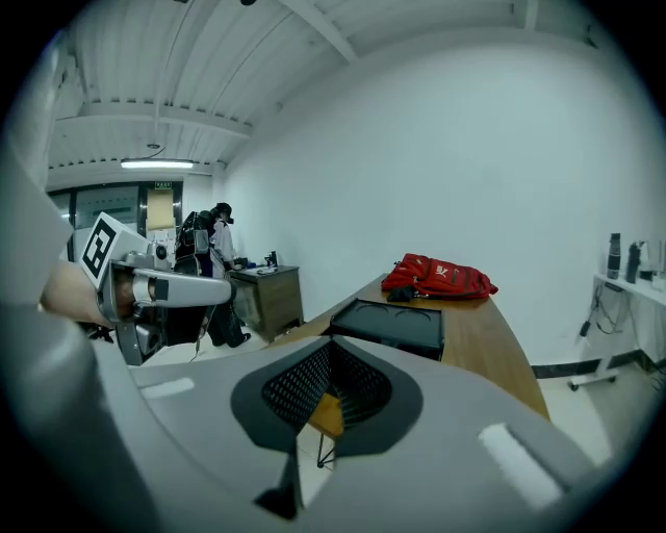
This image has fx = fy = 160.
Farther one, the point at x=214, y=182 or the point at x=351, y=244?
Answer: The point at x=214, y=182
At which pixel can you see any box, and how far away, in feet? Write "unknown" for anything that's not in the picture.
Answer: x=402, y=323, 1.0 ft
